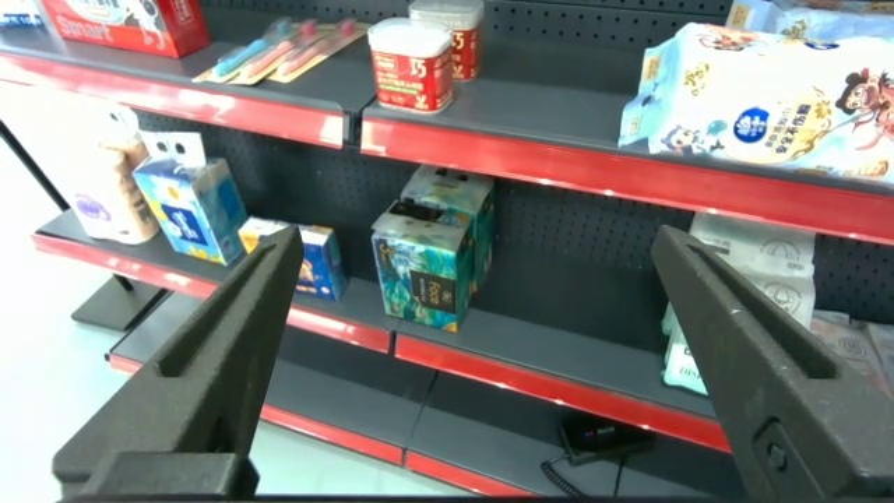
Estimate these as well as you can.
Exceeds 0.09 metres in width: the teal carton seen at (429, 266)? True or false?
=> True
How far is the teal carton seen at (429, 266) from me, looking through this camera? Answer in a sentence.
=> The camera is separated from the teal carton seen at (429, 266) by 66.1 centimetres.
